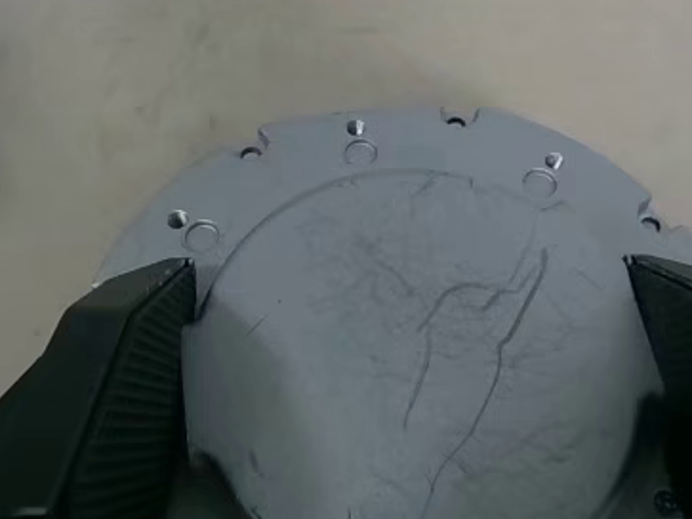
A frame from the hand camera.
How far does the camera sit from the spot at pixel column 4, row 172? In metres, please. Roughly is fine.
0.14
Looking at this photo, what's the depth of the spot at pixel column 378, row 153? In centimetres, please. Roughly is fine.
11
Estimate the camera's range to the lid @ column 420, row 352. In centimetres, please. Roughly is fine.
9
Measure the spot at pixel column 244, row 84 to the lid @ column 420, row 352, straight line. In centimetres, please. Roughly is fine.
9
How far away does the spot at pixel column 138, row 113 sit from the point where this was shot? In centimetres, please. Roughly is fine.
15
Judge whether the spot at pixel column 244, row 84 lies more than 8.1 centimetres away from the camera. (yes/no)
yes
